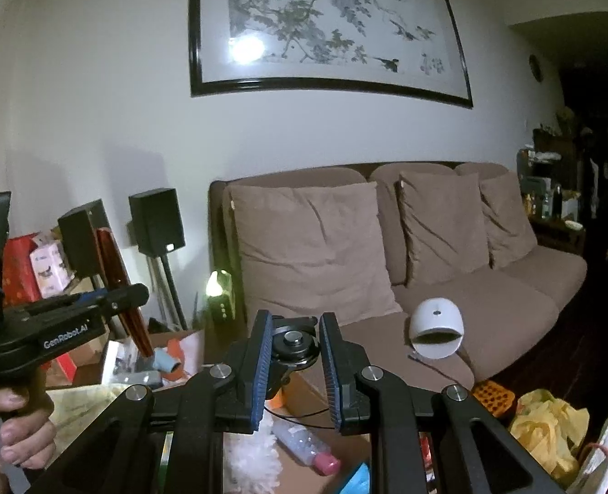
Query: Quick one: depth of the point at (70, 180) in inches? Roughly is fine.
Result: 34 inches.
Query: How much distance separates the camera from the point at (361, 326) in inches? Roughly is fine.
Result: 35 inches.
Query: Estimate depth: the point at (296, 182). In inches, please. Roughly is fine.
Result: 41 inches.
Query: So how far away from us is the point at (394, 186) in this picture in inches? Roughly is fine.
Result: 45 inches.
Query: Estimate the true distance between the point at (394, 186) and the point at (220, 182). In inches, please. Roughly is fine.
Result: 29 inches.
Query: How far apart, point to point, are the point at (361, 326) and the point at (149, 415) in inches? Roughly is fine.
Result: 34 inches.
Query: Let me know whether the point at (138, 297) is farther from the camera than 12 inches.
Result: Nope.
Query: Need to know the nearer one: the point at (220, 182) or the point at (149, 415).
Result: The point at (149, 415).
